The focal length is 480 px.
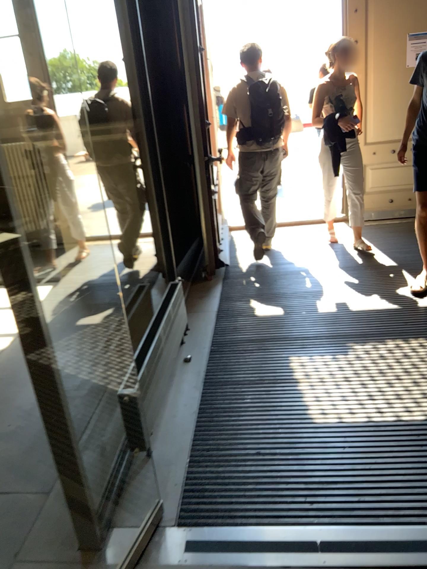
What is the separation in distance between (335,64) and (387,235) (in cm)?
162

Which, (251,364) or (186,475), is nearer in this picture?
(186,475)

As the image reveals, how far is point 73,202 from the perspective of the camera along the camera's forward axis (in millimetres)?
3910

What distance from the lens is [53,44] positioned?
358 centimetres

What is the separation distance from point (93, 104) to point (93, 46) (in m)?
0.43

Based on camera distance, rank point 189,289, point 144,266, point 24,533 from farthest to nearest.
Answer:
point 144,266
point 189,289
point 24,533

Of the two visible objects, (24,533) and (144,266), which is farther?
(144,266)

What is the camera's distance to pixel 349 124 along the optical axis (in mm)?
4082

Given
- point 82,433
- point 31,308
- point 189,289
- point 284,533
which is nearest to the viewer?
point 31,308

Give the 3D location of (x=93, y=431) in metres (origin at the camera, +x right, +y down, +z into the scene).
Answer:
(-0.55, 0.71, 2.21)

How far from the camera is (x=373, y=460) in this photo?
6.29 feet

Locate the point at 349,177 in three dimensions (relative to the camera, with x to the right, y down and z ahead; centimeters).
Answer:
(119, -88, 415)

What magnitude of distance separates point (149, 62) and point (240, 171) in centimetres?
121

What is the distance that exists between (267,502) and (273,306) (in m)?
1.70

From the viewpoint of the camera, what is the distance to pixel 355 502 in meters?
1.74

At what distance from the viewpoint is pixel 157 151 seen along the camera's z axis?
3.23m

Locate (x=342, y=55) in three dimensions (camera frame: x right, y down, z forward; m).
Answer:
(1.03, -1.76, 3.76)

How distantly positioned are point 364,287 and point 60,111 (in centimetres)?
267

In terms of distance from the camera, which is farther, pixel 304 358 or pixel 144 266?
pixel 144 266

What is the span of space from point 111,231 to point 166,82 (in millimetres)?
1415

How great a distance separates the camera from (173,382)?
2592 mm

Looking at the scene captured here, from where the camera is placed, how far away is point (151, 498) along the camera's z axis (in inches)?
73.0

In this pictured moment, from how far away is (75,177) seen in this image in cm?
384
